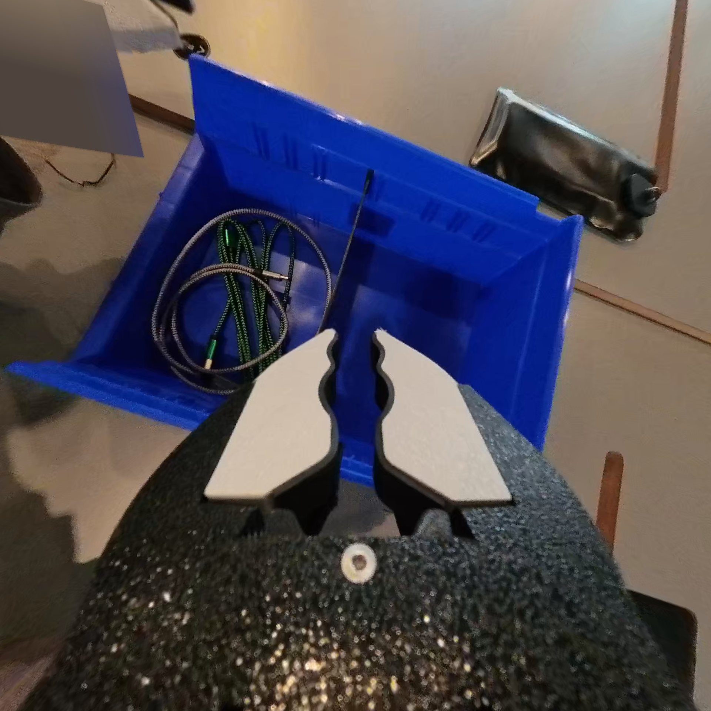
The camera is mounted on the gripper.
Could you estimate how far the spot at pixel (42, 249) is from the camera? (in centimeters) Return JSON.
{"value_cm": 24.9}
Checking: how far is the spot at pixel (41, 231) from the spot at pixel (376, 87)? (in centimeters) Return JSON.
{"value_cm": 34.7}
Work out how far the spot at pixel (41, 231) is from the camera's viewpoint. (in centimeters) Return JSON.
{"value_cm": 25.2}
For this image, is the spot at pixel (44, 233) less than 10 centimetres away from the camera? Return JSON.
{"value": false}
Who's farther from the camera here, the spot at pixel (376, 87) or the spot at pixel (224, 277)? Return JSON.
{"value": "spot at pixel (376, 87)"}
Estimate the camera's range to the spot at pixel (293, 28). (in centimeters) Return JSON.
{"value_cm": 31.6}
